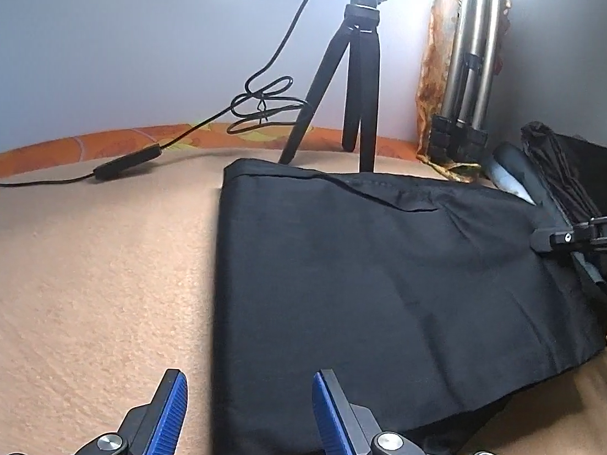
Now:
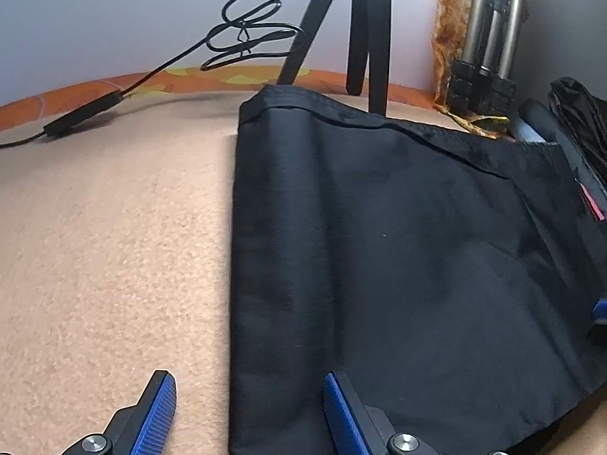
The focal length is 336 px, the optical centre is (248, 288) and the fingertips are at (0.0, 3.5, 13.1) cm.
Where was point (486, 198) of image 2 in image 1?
[452, 236]
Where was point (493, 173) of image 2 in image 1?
[459, 213]
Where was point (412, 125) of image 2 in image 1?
[379, 179]
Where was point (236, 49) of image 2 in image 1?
[255, 116]
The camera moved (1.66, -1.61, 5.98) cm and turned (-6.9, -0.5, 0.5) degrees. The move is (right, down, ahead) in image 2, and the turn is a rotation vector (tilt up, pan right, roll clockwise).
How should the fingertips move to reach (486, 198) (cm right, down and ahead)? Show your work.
In image 1: (452, 236)
Lens distortion: too large to triangulate
Depth ≈ 18.0 cm
Right of the camera ≈ 16.0 cm
Down from the camera ≈ -6.1 cm
From the fingertips = (right, down, depth) − fingertips = (16.0, -6.1, 18.0) − (0.0, 3.5, 13.1) = (16.0, -9.6, 4.9) cm
Is that point where the fingertips would close? no
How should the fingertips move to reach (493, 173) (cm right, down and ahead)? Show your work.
In image 1: (459, 213)
Lens distortion: too large to triangulate
Depth ≈ 19.4 cm
Right of the camera ≈ 18.6 cm
Down from the camera ≈ -8.8 cm
From the fingertips = (right, down, depth) − fingertips = (18.6, -8.8, 19.4) − (0.0, 3.5, 13.1) = (18.6, -12.3, 6.3) cm
Is that point where the fingertips would close? no
